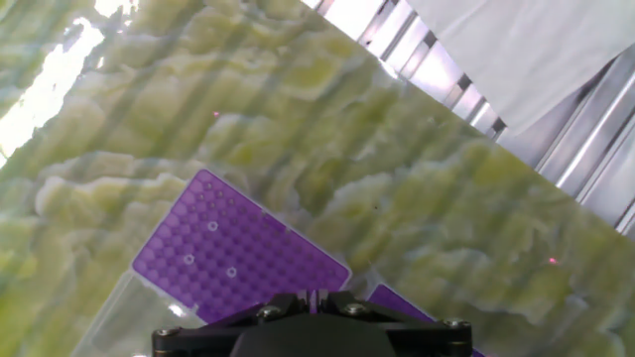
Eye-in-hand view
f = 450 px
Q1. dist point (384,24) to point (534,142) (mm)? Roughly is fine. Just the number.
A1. 144

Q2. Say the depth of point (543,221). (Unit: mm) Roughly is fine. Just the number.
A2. 339

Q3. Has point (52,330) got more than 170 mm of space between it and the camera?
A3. Yep.

